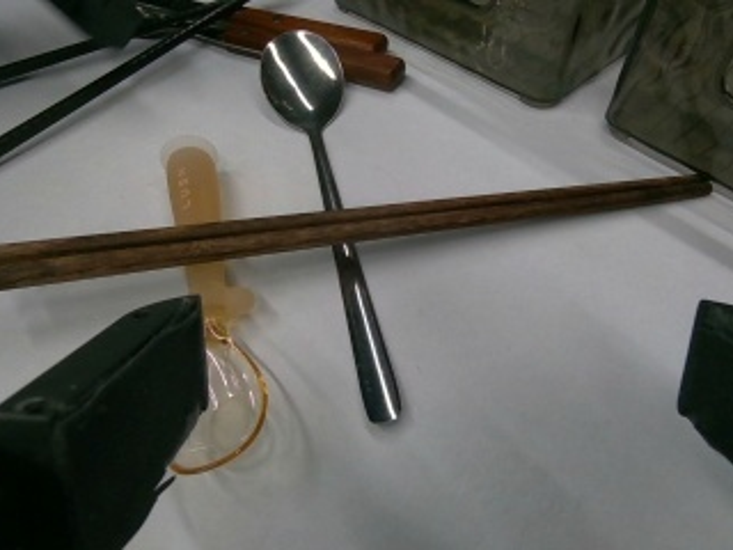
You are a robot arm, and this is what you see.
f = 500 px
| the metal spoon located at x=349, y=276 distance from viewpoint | 6.5 inches |
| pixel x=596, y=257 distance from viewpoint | 6.3 inches |
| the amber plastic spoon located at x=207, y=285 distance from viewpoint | 6.2 inches |
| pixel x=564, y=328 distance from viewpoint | 5.8 inches |
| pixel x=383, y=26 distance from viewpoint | 10.1 inches |
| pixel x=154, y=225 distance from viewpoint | 7.4 inches |
